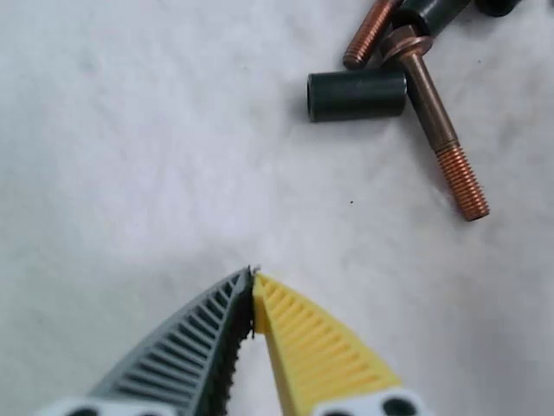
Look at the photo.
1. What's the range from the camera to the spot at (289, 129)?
The spot at (289, 129) has a depth from the camera of 15.3 centimeters.
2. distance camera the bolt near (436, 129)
The camera sees the bolt near (436, 129) at a depth of 14.0 centimeters.
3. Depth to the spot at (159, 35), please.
The spot at (159, 35) sits 16.2 centimeters from the camera.
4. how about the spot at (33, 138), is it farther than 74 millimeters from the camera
Yes.
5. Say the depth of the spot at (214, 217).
The distance between the lens and the spot at (214, 217) is 14.6 centimeters.
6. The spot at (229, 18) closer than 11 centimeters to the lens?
No.
